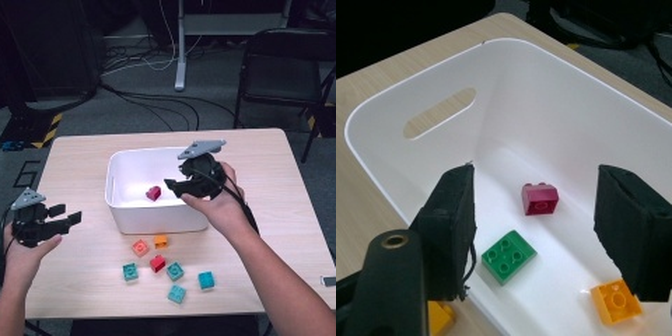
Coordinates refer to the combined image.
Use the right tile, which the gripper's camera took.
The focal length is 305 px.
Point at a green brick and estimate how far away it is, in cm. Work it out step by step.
Pixel: (508, 257)
Endpoints: (491, 271), (524, 240)
Size in the image = √((524 − 491)² + (271 − 240)²) = 45 px
Physical size ≈ 4.3 cm
Distance from the camera = focal length × physical size ÷ size in the image = 305 × 4.3 ÷ 45 = 29.1 cm
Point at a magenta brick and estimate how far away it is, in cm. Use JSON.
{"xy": [539, 198], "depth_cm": 30.9}
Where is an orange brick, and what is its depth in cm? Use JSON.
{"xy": [616, 300], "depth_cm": 26.6}
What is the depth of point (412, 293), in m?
0.052
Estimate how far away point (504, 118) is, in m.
0.342
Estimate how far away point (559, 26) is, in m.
1.721
